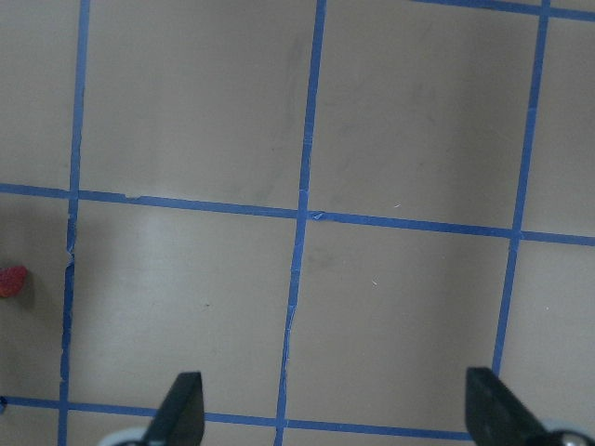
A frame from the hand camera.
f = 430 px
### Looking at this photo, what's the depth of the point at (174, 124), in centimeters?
Roughly 45.4 cm.

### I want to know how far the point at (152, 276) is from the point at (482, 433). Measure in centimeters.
40.0 cm

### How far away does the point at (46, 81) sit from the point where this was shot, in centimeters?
It's 44.7 cm away.

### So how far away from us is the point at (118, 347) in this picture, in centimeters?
That's 47.5 cm.

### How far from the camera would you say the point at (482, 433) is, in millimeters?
132 mm, roughly.

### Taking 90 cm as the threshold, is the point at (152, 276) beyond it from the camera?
No.

